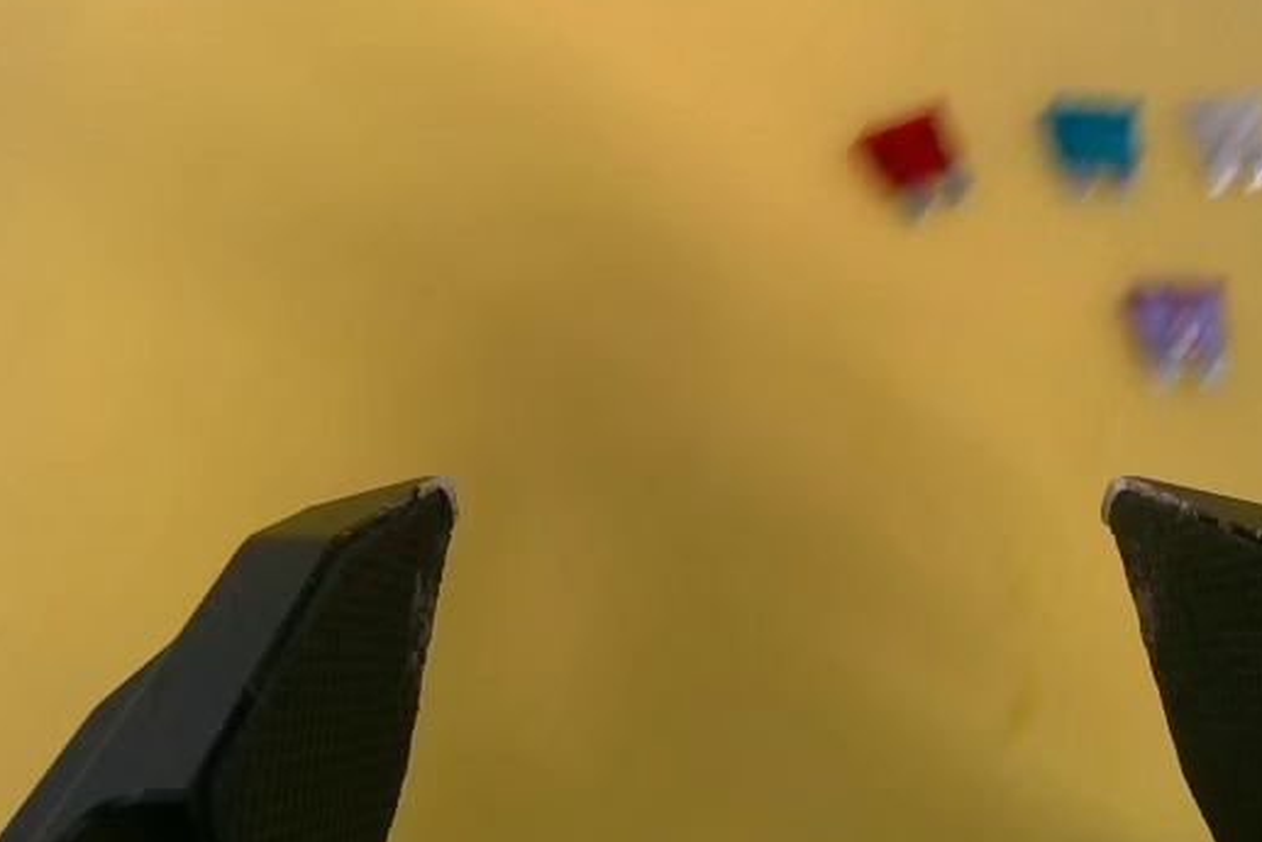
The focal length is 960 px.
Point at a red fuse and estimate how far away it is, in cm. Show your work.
Position in the image: (911, 154)
Endpoints: (894, 124), (945, 201)
Apparent size = sqrt((945 - 894)**2 + (201 - 124)**2) = 92 px
Real size ~ 1.7 cm
Distance = focal length * real size / apparent size = 960 * 1.7 / 92 = 17.7 cm
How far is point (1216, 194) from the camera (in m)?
0.18
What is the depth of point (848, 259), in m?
0.16
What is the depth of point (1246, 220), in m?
0.18
